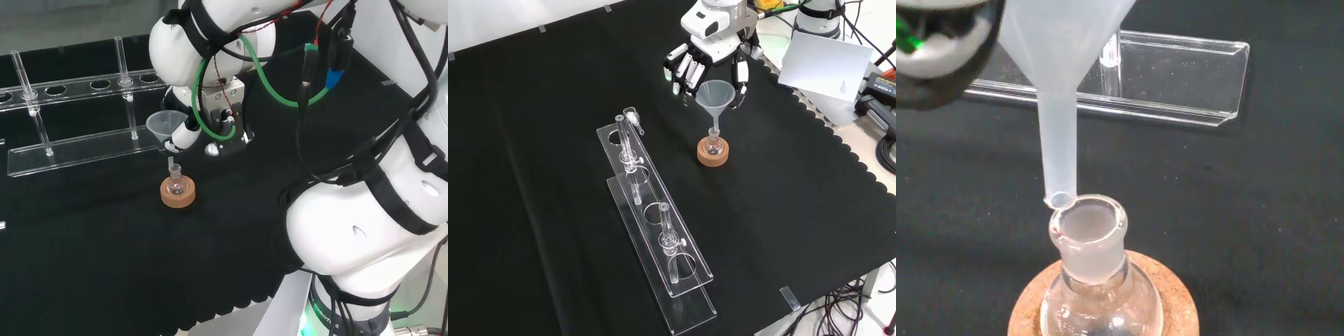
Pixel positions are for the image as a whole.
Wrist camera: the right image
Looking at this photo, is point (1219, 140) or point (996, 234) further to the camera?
point (1219, 140)

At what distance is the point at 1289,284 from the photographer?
0.278 m

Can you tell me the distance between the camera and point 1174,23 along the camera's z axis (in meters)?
0.476

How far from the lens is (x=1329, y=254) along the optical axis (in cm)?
29.2

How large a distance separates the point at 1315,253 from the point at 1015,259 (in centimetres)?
15.8

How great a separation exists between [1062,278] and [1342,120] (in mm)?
246

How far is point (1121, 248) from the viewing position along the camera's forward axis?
0.205 metres

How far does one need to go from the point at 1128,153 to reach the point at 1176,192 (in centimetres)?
4.6

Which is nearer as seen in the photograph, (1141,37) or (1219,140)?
(1219,140)

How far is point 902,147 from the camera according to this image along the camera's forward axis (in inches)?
14.39

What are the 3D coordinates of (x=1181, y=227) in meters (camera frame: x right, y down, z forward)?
(0.034, 0.033, 0.308)

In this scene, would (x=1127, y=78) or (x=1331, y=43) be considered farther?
(x=1331, y=43)

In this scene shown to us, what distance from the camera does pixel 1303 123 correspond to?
37.1 cm

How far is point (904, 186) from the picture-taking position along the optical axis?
1.114ft

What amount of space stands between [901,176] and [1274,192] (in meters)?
0.225

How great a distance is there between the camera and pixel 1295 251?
0.294 metres

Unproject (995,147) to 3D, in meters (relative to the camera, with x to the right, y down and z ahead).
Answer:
(-0.081, -0.013, 0.363)

